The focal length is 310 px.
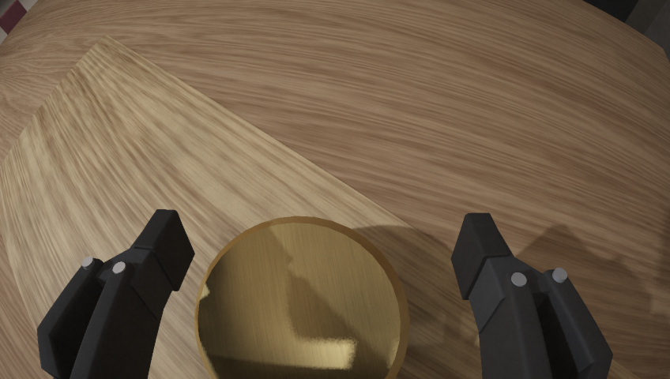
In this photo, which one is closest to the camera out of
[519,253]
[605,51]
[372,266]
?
[372,266]

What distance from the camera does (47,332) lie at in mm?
53

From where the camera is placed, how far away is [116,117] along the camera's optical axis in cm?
19.7

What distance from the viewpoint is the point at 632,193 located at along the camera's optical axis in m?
0.143

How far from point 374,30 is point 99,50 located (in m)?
0.287

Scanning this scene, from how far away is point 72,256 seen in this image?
6.12 inches

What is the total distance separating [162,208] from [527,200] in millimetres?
210

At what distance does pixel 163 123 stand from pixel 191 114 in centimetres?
2.3

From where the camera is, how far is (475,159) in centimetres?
16.1

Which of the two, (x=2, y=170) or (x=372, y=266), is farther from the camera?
(x=2, y=170)

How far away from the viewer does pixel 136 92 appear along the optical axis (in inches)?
8.05

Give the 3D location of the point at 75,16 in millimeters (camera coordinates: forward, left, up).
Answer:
(301, 398, 264)

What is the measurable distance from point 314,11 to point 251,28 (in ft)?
0.171

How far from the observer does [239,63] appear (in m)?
0.203

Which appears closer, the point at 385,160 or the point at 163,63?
the point at 385,160

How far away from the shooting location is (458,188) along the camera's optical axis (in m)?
0.155

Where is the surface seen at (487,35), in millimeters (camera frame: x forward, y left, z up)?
(199, -119, 119)
